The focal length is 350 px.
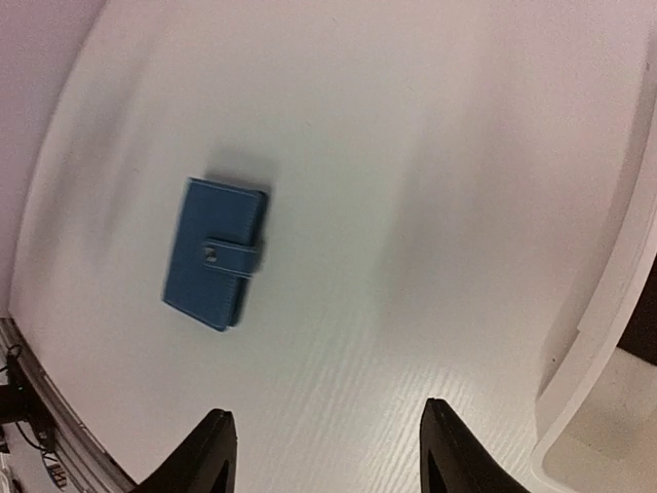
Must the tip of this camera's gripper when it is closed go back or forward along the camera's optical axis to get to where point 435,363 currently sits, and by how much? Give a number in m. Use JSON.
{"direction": "forward", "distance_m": 0.114}

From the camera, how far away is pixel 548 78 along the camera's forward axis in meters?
0.194

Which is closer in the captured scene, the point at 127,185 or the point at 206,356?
the point at 206,356

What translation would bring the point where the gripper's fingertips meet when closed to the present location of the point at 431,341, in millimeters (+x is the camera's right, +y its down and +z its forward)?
(70, 7, 117)

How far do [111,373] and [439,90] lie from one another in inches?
16.73

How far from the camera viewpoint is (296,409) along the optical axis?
0.241 meters

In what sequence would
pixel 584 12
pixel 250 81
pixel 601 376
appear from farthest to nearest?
1. pixel 250 81
2. pixel 584 12
3. pixel 601 376

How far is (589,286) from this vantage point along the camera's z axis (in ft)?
0.568

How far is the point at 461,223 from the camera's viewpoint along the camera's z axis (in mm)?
212

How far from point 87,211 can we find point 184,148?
0.619 ft

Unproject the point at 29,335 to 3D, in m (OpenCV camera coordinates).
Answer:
(-0.500, 0.151, 0.448)

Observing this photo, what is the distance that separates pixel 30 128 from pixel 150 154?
0.354 m

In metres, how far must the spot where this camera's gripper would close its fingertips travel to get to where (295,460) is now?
0.181

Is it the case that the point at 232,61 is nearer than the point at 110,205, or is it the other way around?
the point at 232,61

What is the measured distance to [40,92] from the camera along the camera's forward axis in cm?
43.8

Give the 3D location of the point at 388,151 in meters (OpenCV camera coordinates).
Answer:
(0.047, -0.067, 0.238)

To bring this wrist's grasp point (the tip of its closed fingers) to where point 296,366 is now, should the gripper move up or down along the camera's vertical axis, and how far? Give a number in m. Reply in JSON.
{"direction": "down", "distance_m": 0.034}

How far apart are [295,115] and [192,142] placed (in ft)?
0.372

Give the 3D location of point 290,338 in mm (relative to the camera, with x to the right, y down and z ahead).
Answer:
(-23, 66, 250)

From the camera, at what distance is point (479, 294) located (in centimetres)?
20.2

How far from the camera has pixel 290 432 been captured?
0.240m

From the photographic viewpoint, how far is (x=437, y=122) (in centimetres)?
22.5

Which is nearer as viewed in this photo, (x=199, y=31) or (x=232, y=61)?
(x=232, y=61)

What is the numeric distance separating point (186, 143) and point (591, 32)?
37.5cm

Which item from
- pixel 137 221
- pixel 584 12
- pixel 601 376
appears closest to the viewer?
pixel 601 376

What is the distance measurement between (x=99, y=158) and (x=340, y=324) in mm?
385

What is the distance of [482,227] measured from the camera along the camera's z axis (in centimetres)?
20.6
